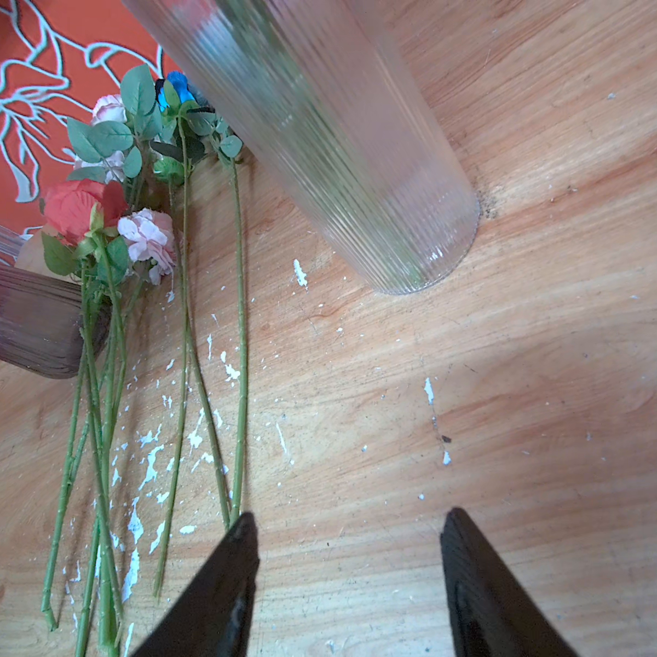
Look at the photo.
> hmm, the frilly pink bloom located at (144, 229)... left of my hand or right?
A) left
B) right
A) left
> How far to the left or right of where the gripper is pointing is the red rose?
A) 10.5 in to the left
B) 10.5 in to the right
A) 10.5 in to the left
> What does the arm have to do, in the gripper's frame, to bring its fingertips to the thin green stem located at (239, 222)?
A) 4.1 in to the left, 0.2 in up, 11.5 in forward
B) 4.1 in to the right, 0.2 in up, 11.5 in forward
A) 4.1 in to the left, 0.2 in up, 11.5 in forward
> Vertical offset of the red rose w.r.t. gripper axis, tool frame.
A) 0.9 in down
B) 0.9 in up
B) 0.9 in up
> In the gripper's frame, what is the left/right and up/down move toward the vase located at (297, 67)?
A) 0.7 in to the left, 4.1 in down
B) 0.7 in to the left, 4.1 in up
B) 0.7 in to the left, 4.1 in up
